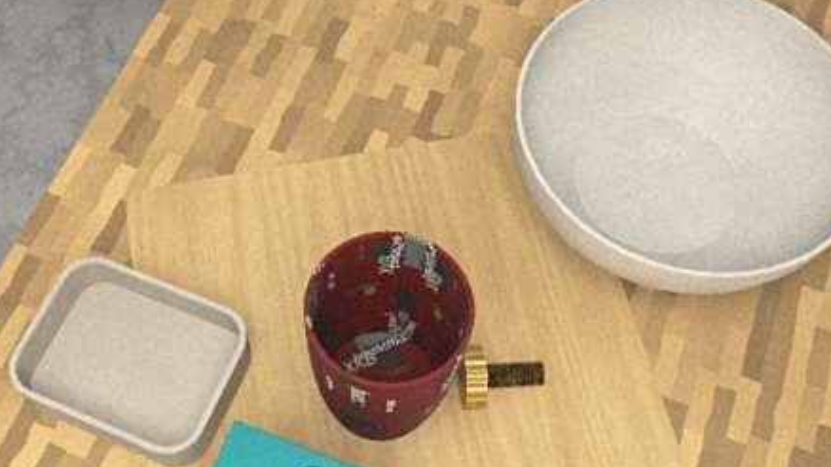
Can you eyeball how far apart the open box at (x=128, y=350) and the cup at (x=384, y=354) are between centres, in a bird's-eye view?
Approx. 112 millimetres.

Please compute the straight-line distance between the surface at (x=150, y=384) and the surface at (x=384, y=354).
Approx. 108 millimetres.

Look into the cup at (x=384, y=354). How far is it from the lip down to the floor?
Approx. 86 millimetres.

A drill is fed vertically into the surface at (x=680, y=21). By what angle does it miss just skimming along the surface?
Approx. 20 degrees.

